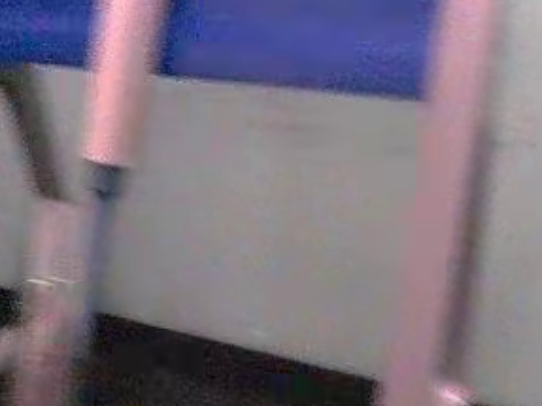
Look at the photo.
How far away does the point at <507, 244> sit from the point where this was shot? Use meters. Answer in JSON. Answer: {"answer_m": 0.444}
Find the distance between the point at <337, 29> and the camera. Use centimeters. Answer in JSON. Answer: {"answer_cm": 33.4}
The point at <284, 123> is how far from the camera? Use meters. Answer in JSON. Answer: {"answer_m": 0.482}
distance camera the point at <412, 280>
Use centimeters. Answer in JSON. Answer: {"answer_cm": 31.6}
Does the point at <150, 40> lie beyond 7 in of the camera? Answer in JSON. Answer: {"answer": true}
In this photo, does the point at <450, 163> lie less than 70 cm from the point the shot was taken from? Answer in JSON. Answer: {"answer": true}
